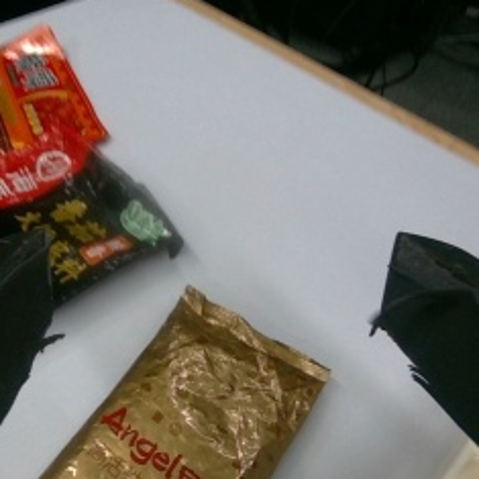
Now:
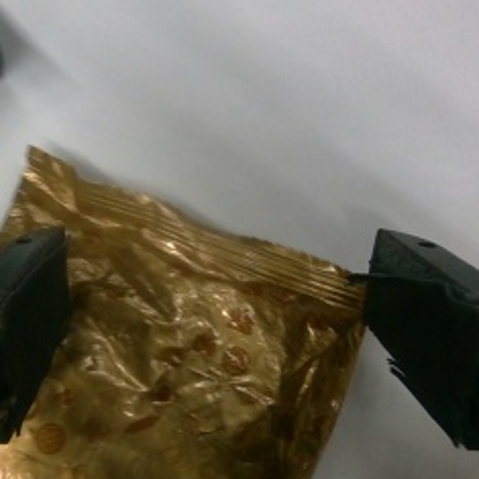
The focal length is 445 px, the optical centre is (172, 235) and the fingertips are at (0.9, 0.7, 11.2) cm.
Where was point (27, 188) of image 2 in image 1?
[181, 303]
